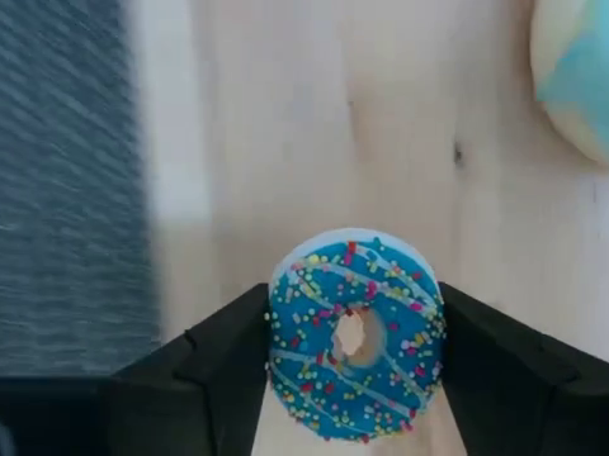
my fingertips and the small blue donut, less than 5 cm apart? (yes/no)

Yes.

